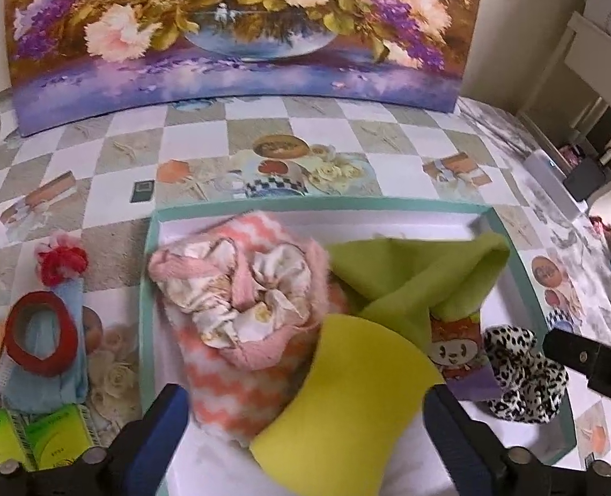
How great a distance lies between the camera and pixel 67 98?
28.5 centimetres

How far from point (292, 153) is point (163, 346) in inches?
8.23

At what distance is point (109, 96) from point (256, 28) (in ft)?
0.596

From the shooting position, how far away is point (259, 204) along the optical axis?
23.2 centimetres

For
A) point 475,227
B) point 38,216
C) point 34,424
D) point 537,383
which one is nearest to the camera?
point 34,424

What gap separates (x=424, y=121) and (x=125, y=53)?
370 mm

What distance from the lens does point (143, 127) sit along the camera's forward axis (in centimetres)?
30.6

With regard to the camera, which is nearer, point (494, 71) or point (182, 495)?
point (182, 495)

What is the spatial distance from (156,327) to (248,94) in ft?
0.946

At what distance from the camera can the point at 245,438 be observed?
0.521 feet

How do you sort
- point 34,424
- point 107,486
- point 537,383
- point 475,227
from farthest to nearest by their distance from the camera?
point 475,227, point 537,383, point 34,424, point 107,486

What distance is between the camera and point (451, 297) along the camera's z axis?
185mm

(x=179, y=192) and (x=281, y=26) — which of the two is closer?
(x=179, y=192)

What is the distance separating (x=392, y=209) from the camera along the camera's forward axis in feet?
0.864

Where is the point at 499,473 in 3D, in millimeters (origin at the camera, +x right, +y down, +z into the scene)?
(47, 51, 54)

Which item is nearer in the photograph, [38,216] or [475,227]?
[38,216]

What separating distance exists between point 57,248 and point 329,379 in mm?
207

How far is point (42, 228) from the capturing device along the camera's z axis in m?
0.223

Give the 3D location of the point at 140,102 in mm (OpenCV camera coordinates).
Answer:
(-189, -178, 324)

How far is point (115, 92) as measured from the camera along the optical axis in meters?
0.305

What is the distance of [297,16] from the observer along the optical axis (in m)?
0.307

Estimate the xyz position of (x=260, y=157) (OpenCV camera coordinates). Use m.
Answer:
(-0.041, -0.085, 0.297)

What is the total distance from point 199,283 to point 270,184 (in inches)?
5.73
